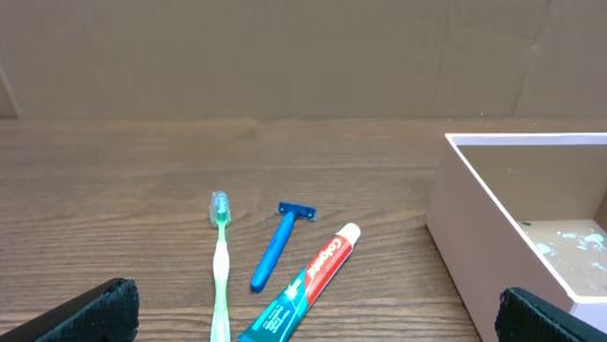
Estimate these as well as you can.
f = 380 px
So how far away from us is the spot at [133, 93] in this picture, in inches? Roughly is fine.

About 23 inches.

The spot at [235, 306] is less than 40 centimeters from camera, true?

Yes.

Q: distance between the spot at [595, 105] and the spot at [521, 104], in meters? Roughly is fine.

About 0.13 meters.

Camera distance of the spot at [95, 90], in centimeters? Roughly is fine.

About 58 centimeters.

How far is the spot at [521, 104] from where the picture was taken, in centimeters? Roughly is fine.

About 61 centimeters.

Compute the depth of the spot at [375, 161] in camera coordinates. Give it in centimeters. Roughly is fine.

About 50 centimeters.

